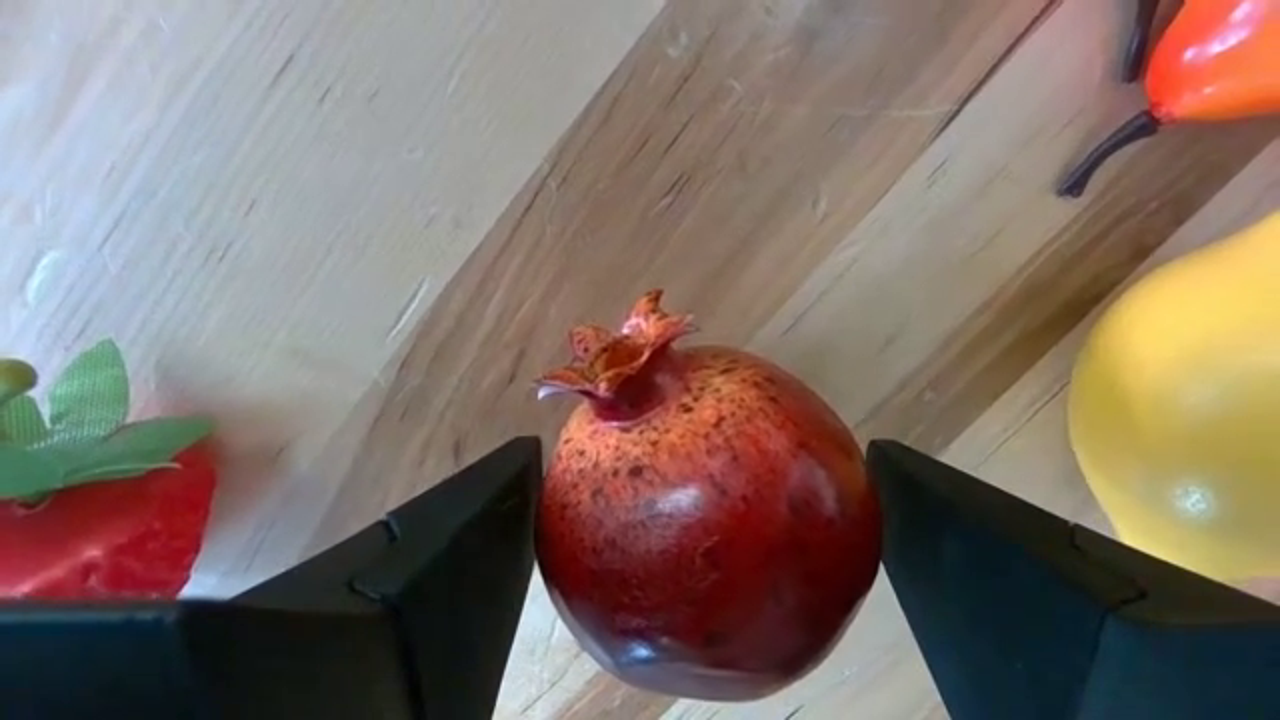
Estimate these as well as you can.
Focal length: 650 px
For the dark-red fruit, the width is 4.4 centimeters.
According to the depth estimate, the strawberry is 8.8 centimeters from the camera.
